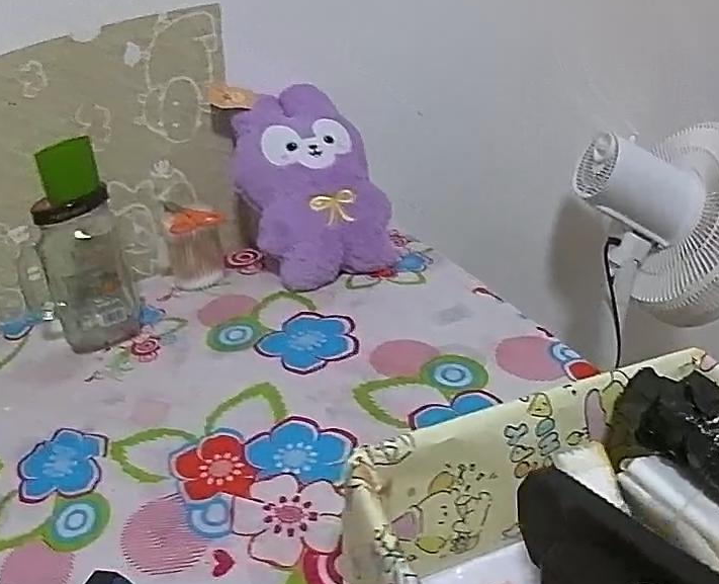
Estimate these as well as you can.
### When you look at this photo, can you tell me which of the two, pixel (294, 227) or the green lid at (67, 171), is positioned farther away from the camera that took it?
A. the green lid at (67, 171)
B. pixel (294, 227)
B. pixel (294, 227)

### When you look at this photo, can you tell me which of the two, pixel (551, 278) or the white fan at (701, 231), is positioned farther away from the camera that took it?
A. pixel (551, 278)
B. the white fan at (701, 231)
A. pixel (551, 278)

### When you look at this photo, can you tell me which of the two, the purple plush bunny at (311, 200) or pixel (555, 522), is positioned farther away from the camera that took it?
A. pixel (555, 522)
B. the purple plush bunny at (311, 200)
B. the purple plush bunny at (311, 200)

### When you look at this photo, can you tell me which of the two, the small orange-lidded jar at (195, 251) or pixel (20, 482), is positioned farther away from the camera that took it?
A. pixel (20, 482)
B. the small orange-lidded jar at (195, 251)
B. the small orange-lidded jar at (195, 251)

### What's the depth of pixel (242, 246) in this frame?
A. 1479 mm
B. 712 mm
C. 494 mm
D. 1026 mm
B. 712 mm

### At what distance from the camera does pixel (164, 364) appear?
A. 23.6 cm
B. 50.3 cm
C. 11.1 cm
B. 50.3 cm

